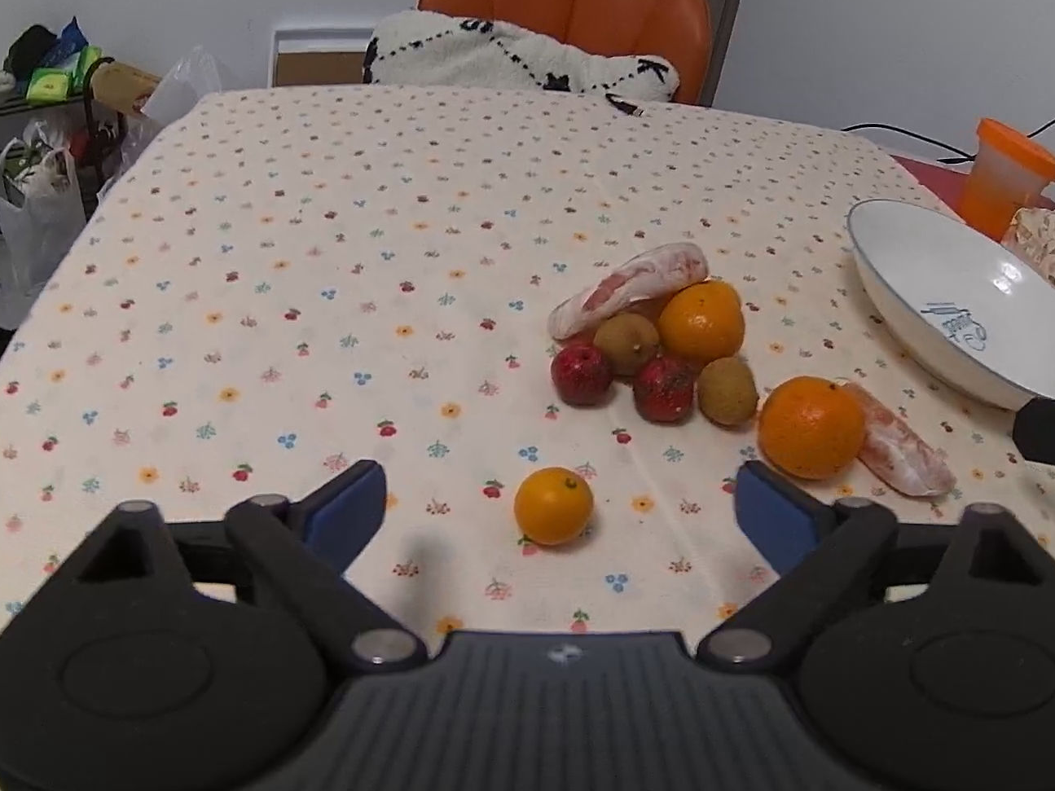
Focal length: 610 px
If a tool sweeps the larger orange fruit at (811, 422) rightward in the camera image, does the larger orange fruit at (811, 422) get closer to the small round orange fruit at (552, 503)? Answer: no
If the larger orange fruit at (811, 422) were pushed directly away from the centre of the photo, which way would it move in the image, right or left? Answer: right
